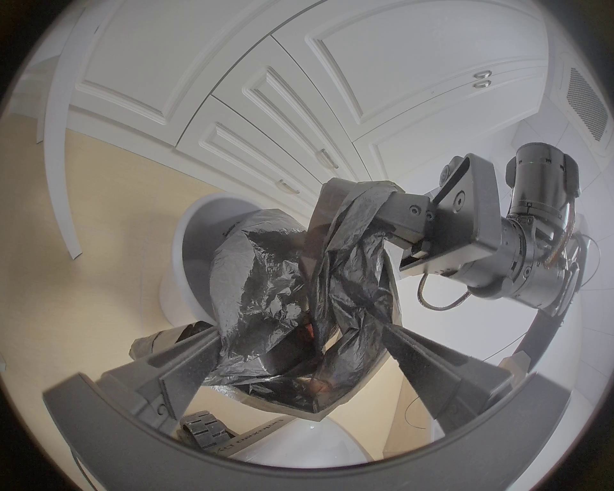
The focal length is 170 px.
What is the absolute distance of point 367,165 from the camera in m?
0.607

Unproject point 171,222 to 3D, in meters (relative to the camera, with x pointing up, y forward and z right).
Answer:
(0.061, 0.352, -0.348)

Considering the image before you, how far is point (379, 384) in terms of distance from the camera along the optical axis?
0.915m

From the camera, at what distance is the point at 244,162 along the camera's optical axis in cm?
46.8

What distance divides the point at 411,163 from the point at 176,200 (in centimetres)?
92.2

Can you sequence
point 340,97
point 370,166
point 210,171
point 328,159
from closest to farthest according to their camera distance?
point 340,97 < point 210,171 < point 328,159 < point 370,166

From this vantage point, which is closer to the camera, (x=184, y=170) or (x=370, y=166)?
(x=184, y=170)

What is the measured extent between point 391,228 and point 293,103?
0.431 m

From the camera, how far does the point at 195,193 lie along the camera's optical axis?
0.445m

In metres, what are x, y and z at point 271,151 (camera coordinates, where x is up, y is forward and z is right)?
(0.289, 0.457, -0.106)

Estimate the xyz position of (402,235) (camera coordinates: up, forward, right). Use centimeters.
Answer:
(0.7, 10.0, 6.3)

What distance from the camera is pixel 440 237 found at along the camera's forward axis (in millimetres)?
83

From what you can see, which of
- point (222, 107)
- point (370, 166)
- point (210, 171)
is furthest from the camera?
point (370, 166)

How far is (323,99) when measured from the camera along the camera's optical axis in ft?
1.118

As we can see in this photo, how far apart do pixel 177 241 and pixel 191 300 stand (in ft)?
0.200

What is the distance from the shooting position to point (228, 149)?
407 mm

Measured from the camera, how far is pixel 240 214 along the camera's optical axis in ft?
0.918

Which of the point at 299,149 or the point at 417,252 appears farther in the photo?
the point at 299,149

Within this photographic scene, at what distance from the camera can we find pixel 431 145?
0.545 meters

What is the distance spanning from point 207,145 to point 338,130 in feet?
1.261

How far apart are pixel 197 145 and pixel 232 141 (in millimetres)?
100

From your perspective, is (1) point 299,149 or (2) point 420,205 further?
(1) point 299,149

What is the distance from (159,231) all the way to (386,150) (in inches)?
30.61
